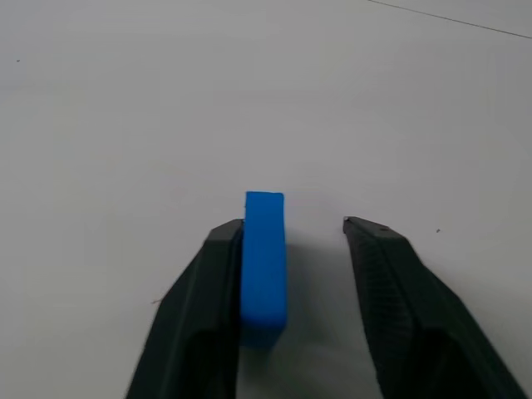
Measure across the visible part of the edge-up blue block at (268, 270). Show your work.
Real span: about 1.0 cm
Endpoints: (241, 270), (286, 270)
Apparent span = 286 - 241 = 45 px
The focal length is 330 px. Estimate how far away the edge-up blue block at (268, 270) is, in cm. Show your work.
Depth = focal length * real span / apparent span = 330 * 1.0 / 45 = 7.3 cm
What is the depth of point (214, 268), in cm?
6.6
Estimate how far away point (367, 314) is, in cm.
7.9
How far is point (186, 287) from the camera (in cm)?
6.5
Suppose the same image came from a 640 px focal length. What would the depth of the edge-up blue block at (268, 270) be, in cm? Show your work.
Depth = focal length * real span / apparent span = 640 * 1.0 / 45 = 14.2 cm
